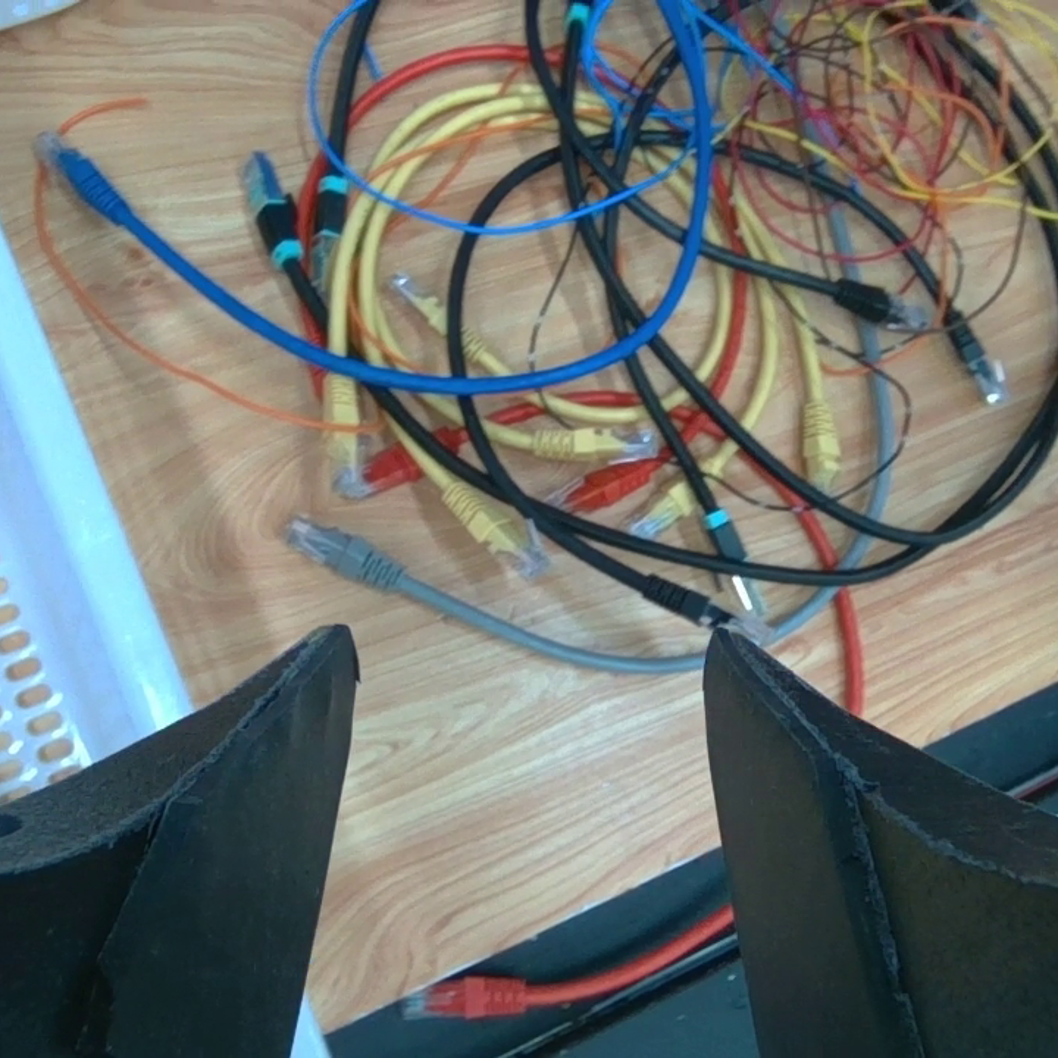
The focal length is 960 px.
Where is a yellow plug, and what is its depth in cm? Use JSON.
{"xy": [817, 416], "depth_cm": 38.5}
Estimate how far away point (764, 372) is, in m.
0.386
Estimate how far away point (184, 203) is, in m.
0.351
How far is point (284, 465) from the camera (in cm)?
34.4
